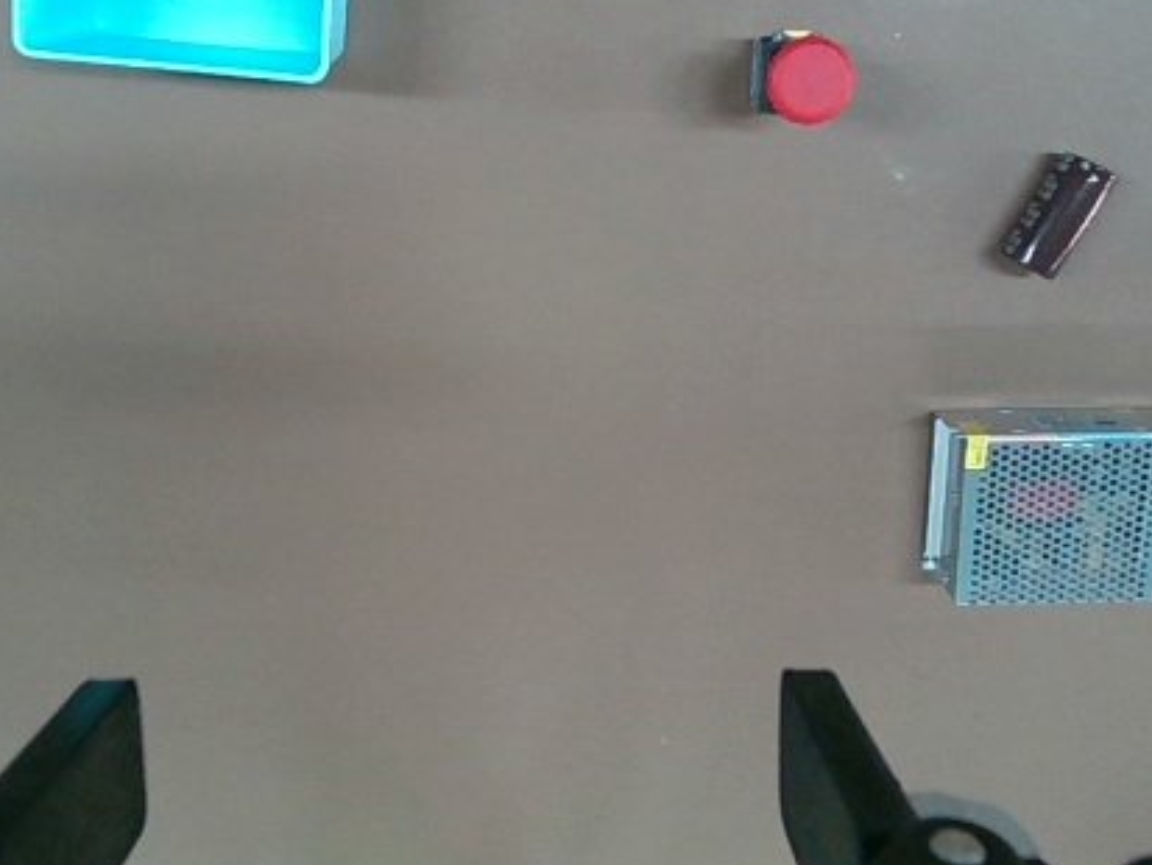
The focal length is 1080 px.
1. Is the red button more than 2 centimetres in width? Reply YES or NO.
YES
